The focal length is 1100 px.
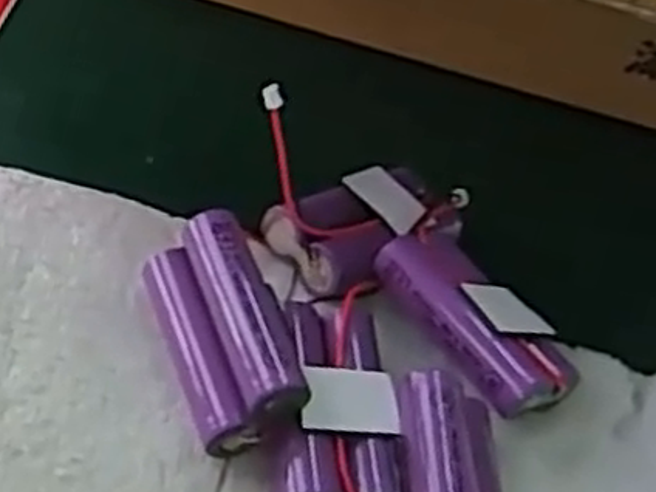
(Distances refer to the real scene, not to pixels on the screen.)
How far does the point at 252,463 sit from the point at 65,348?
0.218 ft

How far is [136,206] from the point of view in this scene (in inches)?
14.57

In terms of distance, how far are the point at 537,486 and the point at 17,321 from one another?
164 millimetres

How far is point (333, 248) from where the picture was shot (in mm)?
358

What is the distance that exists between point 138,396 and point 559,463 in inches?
5.10

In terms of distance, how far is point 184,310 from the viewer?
1.063 feet

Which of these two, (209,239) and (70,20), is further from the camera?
(70,20)

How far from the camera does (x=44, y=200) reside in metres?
0.363

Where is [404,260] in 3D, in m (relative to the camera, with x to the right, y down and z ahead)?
(0.024, 0.005, 0.357)

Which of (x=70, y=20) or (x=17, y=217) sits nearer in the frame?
(x=17, y=217)

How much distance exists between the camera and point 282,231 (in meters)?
0.370

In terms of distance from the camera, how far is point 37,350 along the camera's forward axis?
321 millimetres

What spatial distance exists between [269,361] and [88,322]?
0.221 feet

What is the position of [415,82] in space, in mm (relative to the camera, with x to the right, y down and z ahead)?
(35, -67, 474)

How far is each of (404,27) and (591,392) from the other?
0.169 m

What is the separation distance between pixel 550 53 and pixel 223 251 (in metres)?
0.194

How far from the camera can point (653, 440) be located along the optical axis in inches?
14.32

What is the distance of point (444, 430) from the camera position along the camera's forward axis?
0.994 ft

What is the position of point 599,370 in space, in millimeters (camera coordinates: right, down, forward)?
(88, 41, 375)

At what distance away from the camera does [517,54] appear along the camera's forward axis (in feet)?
1.508
